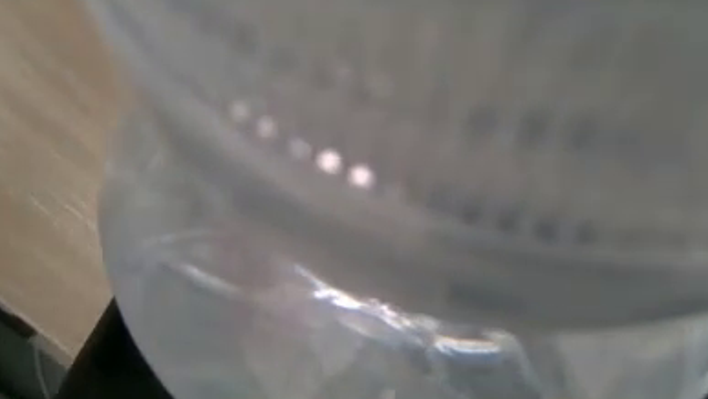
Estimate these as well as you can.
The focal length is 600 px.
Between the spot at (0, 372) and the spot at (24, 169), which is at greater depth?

spot at (0, 372)

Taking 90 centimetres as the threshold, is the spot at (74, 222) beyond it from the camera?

Nope

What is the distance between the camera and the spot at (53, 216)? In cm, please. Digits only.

41.5

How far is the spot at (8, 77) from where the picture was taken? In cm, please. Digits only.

42.9

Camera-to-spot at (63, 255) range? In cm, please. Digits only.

41.0

